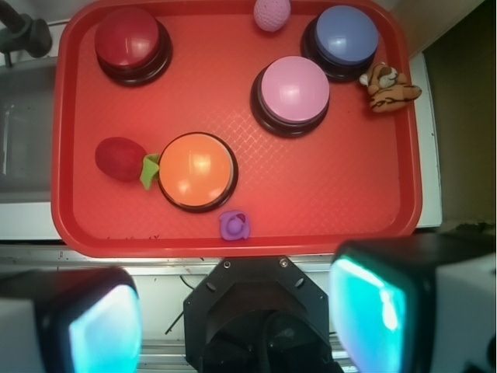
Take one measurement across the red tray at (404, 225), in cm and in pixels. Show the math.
Real size: about 40.8 cm
Edges: (53, 128), (415, 128)
Size in the image = 415 - 53 = 362 px
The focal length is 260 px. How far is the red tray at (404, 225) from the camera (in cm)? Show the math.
Depth = focal length * real size / size in the image = 260 * 40.8 / 362 = 29.3 cm
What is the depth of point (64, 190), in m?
0.275
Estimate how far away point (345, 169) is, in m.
0.292
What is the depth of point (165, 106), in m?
0.292
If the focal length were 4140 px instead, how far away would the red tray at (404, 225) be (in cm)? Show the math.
Depth = focal length * real size / size in the image = 4140 * 40.8 / 362 = 466.6 cm
